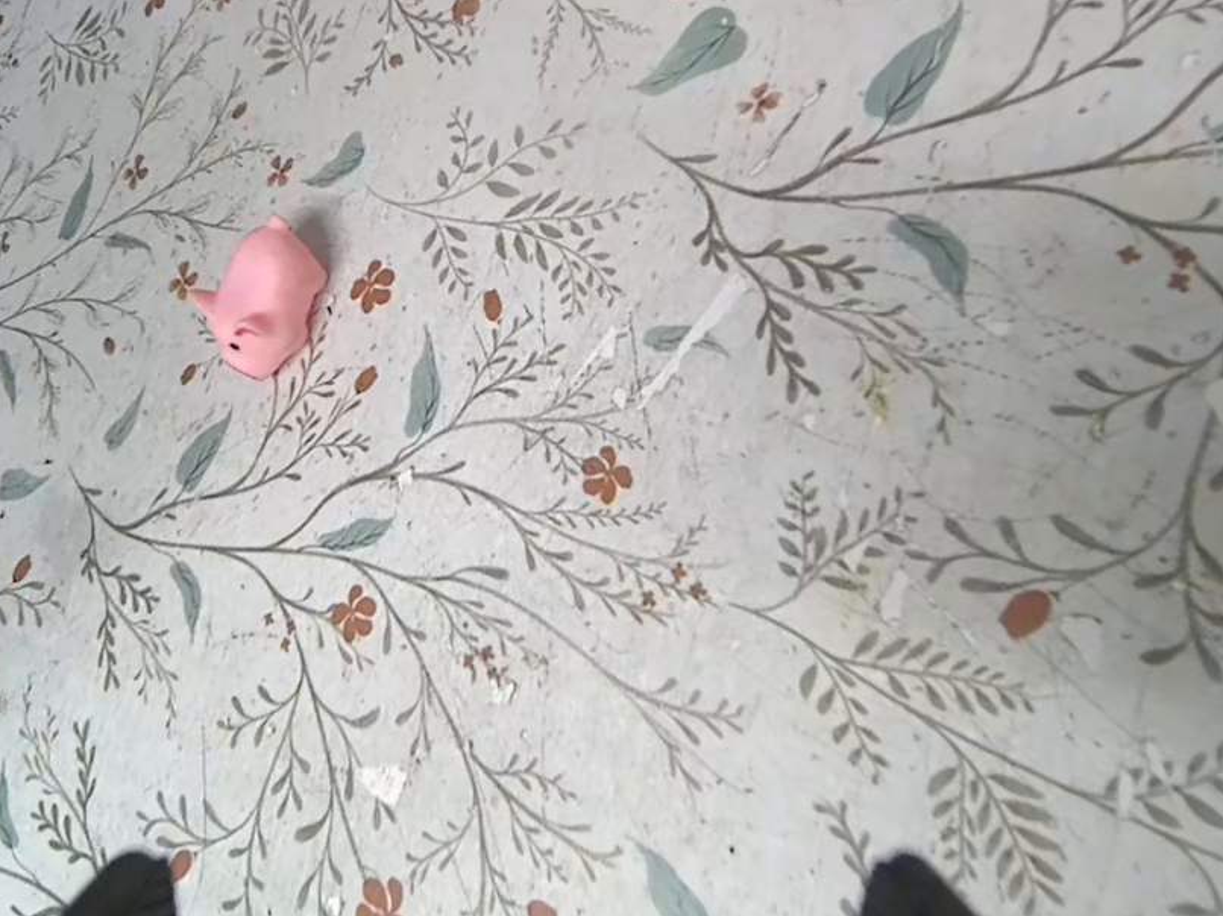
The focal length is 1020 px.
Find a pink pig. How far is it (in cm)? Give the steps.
Position in the image: (261, 307)
Opposite edges: (220, 346), (313, 254)
Size in pixels = √((313 − 220)² + (346 − 254)²) = 131 px
Actual size ≈ 3.9 cm
Depth = focal length × actual size ÷ size in pixels = 1020 × 3.9 ÷ 131 = 30.4 cm
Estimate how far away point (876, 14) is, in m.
0.263
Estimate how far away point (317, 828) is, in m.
0.287
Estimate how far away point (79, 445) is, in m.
0.387
